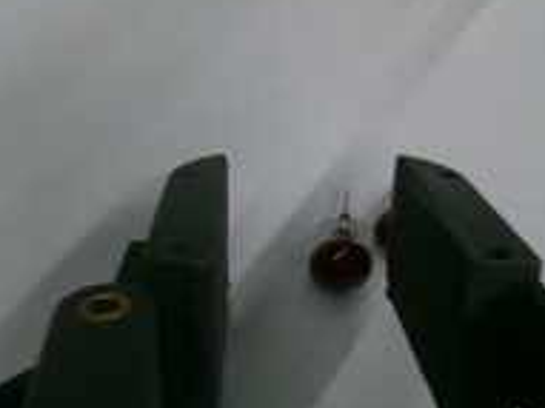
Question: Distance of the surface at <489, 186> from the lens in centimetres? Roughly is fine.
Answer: Approx. 14 centimetres.

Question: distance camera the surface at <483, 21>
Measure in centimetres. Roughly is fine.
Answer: Approx. 15 centimetres.

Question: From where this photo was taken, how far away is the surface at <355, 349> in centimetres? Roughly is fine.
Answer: Approx. 12 centimetres.

